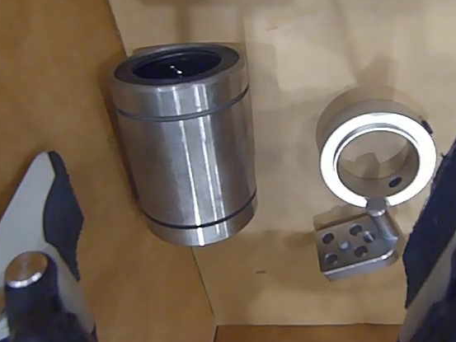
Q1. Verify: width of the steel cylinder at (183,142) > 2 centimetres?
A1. Yes

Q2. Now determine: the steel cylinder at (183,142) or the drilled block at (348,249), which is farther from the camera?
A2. The drilled block

